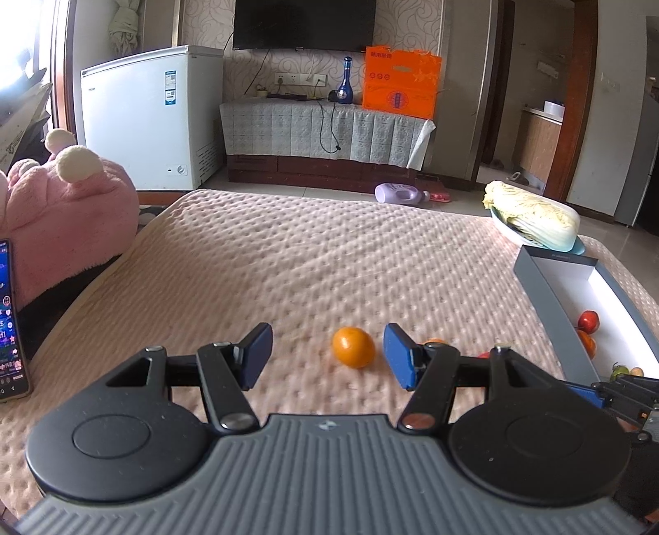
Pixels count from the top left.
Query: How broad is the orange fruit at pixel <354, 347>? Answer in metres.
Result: Roughly 0.039 metres.
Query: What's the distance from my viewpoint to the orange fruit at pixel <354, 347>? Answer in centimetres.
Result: Roughly 23.7 centimetres.
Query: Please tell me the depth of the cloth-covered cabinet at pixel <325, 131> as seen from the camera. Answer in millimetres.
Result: Roughly 1631 millimetres.
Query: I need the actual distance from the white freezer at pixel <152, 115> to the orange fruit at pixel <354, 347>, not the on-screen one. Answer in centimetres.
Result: Roughly 175.2 centimetres.
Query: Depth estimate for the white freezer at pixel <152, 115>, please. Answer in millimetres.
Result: Roughly 1381 millimetres.
